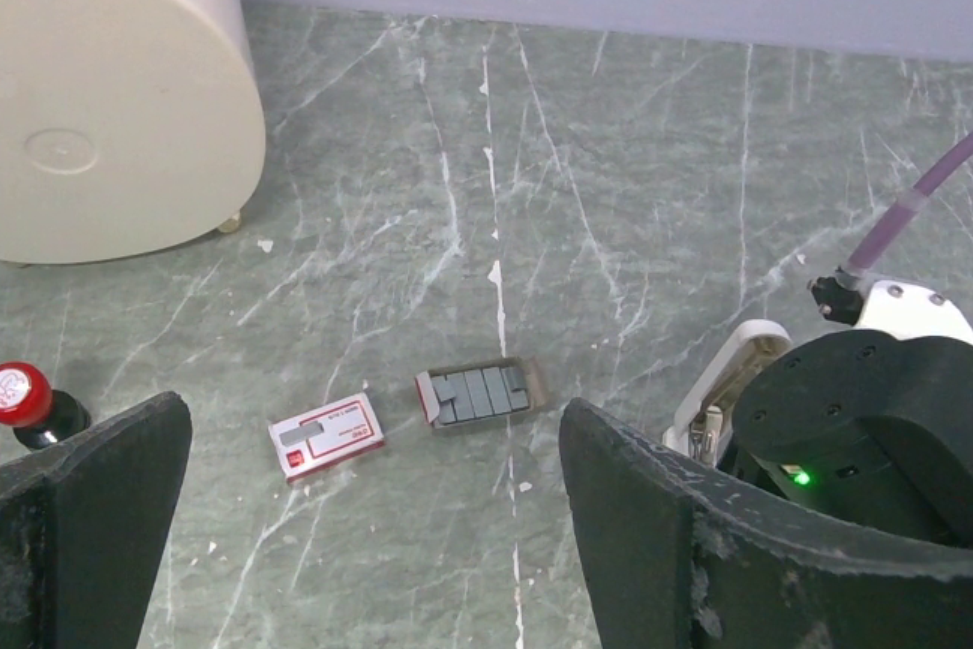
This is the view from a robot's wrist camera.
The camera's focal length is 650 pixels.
[request] Tell me if the red-and-white box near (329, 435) is further right than the fingers. Yes or no?
[reply] No
[request] From the jaws, how far left or right is the large cream cylinder in centimeters?
[reply] 18.6 to the left
[request] Teleop check — nudging the hand 40 centimeters forward, would it still be short of the large cream cylinder? Yes or no?
[reply] No
